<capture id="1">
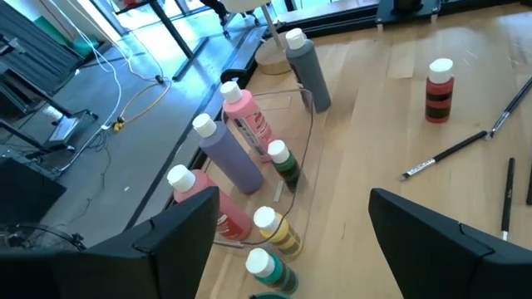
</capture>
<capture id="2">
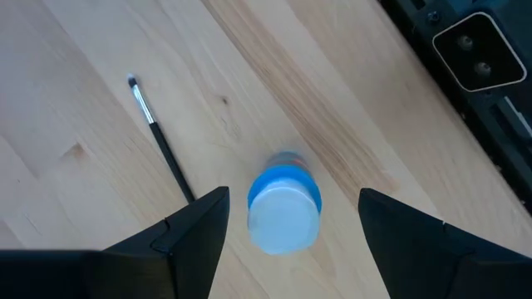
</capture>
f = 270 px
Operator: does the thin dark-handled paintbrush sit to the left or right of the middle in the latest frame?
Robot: left
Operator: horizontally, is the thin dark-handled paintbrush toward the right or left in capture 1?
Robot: right
